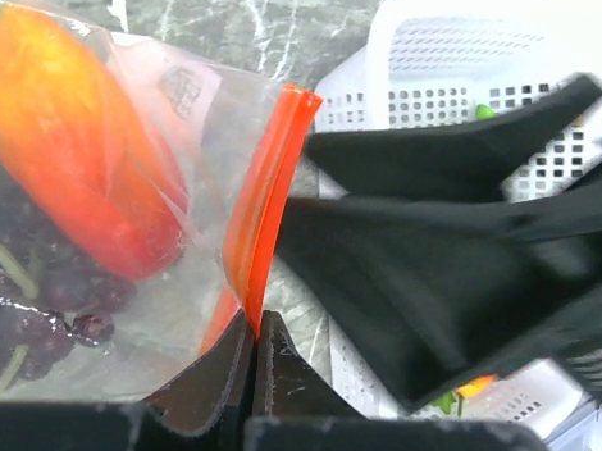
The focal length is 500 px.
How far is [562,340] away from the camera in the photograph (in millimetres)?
135

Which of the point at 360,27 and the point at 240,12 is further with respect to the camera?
the point at 360,27

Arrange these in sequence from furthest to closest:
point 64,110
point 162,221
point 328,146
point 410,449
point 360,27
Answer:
point 360,27 → point 162,221 → point 64,110 → point 328,146 → point 410,449

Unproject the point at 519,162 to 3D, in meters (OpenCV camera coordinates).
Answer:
(0.088, -0.025, 0.207)

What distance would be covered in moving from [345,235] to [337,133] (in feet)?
0.279

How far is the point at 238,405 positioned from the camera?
0.078 meters

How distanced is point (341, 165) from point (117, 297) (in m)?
0.169

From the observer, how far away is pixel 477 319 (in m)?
0.142

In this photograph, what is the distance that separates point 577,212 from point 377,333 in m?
0.064

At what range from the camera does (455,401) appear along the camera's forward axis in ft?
1.452

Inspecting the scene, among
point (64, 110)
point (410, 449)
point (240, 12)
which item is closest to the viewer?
point (410, 449)

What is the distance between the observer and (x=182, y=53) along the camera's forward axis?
0.312 m

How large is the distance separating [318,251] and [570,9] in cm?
33.0

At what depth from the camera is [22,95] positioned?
0.853ft

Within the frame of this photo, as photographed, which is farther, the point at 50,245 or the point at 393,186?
the point at 50,245

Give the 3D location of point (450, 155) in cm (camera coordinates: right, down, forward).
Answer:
(6.1, -2.8, 21.0)

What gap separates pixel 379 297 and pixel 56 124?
0.688 feet

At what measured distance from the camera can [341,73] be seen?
0.332m

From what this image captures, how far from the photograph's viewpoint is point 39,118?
0.867 feet

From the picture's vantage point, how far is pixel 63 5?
0.271 metres

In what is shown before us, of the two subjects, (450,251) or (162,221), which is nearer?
(450,251)

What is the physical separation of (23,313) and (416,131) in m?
0.230

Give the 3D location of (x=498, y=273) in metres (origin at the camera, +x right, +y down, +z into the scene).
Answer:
(0.053, 0.013, 0.135)
